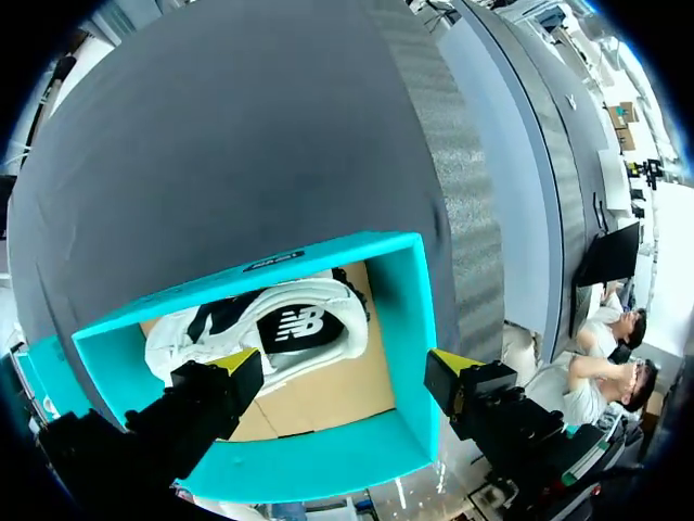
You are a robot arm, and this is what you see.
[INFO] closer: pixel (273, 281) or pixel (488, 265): pixel (273, 281)
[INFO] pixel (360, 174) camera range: 10.7 inches
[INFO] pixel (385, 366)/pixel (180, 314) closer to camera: pixel (180, 314)
